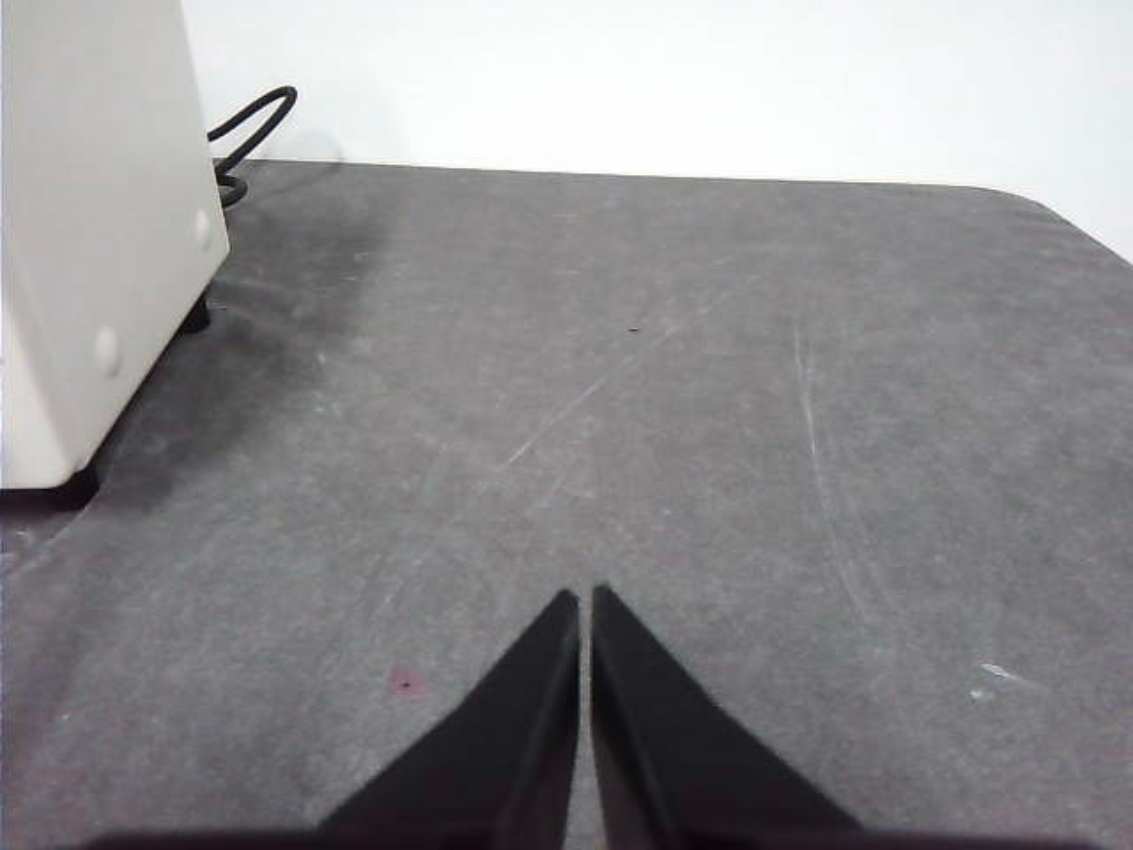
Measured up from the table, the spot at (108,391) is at 4.1 cm.
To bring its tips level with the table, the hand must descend 11.4 cm.
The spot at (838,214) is 0.0 cm above the table.
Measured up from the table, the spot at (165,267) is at 5.8 cm.
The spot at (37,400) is 6.1 cm above the table.
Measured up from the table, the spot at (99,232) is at 9.2 cm.
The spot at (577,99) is 5.8 cm above the table.
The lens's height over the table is 20.8 cm.
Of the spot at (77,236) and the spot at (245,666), the spot at (245,666) is lower.
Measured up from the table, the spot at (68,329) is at 7.2 cm.
